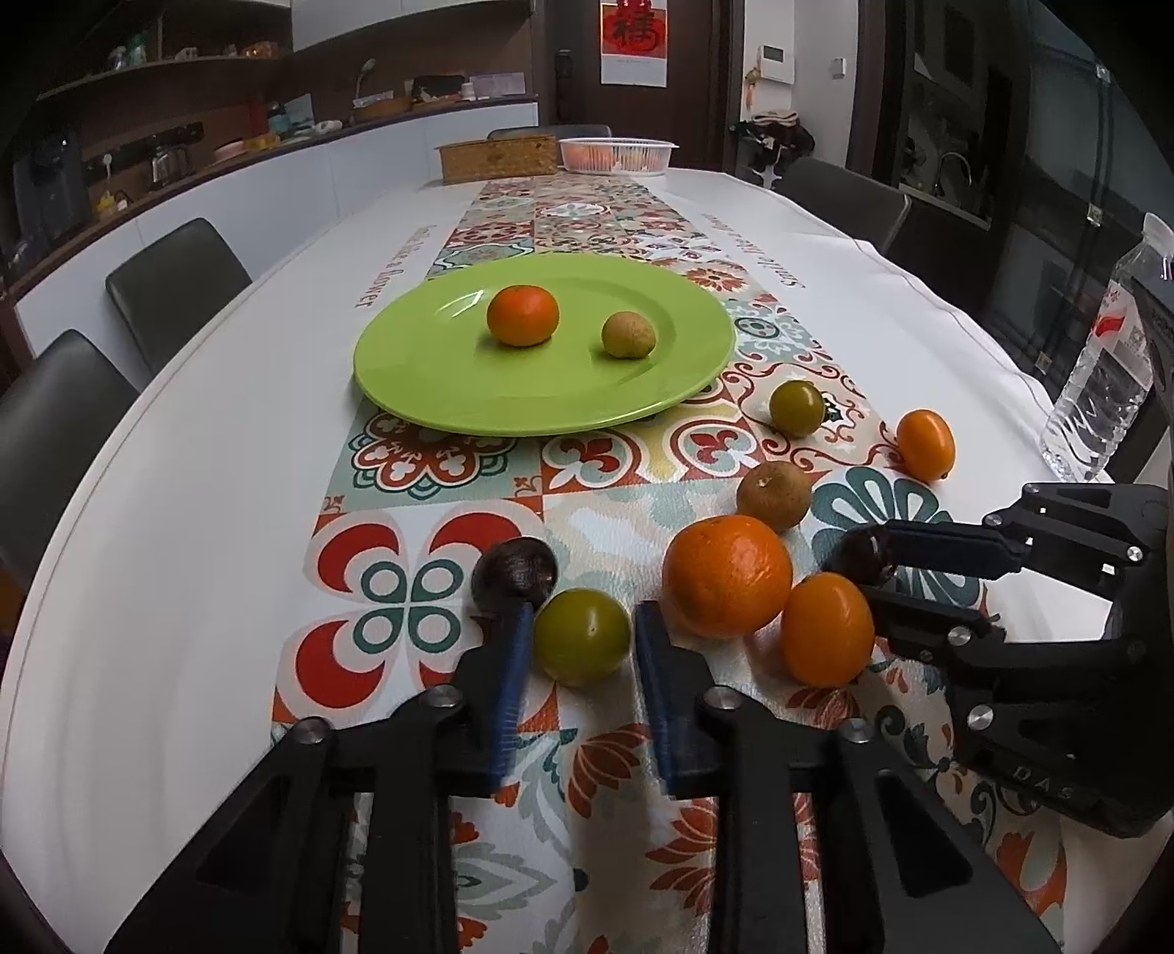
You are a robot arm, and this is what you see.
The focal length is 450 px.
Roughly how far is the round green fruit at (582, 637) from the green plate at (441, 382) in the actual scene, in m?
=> 0.158m.
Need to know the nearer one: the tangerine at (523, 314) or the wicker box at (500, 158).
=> The tangerine.
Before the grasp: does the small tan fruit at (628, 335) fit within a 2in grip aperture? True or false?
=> True.
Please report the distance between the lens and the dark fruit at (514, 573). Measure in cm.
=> 13.1cm.
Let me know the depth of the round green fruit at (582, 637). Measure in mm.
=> 118mm.
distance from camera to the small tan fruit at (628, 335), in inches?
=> 8.7in.
